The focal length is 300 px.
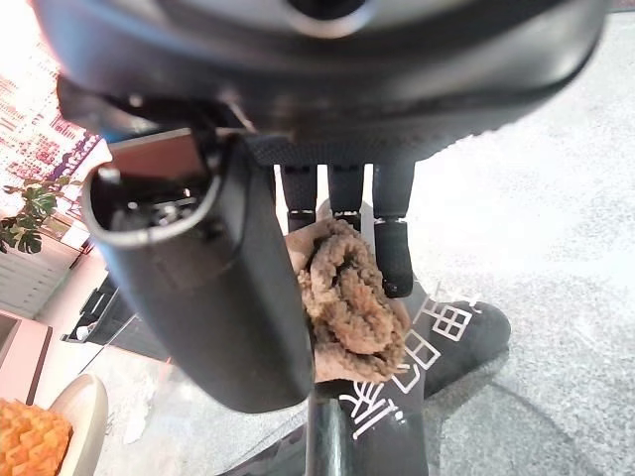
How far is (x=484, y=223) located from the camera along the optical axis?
556 mm

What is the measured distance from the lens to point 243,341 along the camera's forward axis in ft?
0.234

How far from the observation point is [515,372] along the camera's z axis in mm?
403

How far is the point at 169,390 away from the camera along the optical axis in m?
0.974

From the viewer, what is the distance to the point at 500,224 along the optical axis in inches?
21.04

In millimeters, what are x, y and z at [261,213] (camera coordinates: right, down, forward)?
(-12, -7, 67)

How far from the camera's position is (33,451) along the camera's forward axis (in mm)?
291

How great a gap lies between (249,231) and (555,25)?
6.0cm

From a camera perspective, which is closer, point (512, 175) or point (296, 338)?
point (296, 338)

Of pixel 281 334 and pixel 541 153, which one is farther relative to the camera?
pixel 541 153

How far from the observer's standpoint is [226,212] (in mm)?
57

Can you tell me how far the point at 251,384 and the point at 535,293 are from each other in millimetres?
498

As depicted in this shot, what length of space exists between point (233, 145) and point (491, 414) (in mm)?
487

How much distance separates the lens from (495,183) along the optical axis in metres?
0.587

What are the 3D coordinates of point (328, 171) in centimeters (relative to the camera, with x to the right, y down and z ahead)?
(0.6, -3.2, 12.9)

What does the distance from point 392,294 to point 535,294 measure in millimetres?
433

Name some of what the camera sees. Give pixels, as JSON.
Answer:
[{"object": "cloth", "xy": [347, 298]}]

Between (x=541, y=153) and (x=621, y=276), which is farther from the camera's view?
(x=541, y=153)
